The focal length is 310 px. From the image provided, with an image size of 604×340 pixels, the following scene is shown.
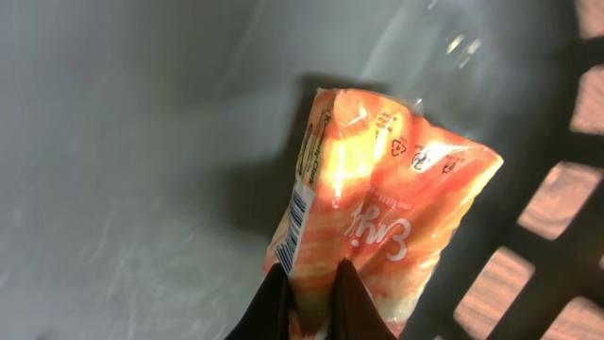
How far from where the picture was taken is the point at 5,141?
0.290 feet

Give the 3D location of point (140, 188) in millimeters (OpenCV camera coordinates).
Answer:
(-52, 5, 96)

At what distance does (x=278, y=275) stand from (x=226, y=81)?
5.7cm

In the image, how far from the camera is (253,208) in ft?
0.335

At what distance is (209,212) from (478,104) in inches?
3.77

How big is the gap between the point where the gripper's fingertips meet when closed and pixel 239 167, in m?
0.040

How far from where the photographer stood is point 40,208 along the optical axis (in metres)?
0.094

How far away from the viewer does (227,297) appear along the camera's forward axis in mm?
111

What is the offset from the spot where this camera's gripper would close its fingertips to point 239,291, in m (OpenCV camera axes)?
(-0.022, 0.010, 0.015)

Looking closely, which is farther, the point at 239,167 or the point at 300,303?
the point at 239,167

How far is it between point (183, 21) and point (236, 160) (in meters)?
0.042

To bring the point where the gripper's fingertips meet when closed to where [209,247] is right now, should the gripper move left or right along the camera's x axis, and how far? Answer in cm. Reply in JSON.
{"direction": "left", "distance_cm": 3.1}

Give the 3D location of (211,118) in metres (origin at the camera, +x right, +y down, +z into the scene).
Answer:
(-0.028, -0.016, 0.093)

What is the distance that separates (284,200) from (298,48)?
0.157 ft

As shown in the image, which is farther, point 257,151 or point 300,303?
point 257,151

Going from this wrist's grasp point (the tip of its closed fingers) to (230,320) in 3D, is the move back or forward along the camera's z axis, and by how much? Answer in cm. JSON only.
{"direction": "forward", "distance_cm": 1.8}

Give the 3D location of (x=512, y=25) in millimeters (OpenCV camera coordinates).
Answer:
(63, -44, 91)

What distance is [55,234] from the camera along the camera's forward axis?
3.82 inches

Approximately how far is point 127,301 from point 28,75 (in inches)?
3.04

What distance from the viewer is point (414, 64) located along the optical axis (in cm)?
9.5

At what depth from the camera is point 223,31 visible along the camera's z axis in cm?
8.7

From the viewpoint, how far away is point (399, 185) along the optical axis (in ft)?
0.281

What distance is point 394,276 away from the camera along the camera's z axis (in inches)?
3.54

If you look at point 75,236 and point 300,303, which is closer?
point 300,303

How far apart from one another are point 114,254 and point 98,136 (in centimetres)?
4.0
